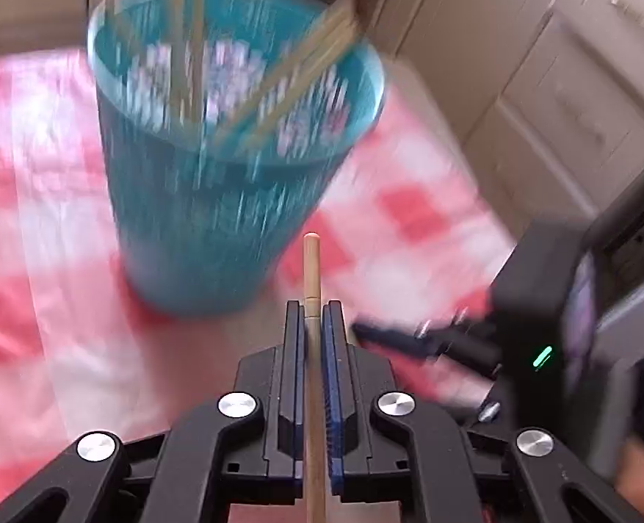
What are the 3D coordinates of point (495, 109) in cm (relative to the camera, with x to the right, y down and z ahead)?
(38.0, -32.0, 89.0)

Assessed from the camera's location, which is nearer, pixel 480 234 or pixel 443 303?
pixel 443 303

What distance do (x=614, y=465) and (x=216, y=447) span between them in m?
0.17

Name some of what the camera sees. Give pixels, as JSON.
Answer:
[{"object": "bin", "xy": [236, 133]}]

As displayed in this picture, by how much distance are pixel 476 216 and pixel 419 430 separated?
0.36 m

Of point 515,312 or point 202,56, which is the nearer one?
point 515,312

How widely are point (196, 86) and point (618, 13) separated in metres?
0.75

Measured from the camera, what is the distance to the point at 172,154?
6.00 inches

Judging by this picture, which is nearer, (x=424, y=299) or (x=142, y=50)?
(x=142, y=50)

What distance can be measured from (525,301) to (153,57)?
0.20 metres

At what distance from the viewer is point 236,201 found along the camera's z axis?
0.17 metres

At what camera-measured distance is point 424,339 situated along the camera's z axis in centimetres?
26.4

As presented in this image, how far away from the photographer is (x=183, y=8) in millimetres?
197

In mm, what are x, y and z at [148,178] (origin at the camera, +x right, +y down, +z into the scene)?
(-69, -32, 170)

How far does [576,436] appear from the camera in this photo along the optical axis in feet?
0.52

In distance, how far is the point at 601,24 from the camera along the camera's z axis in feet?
1.97

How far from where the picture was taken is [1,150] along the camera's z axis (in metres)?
0.27

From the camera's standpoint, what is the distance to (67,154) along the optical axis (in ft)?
0.96
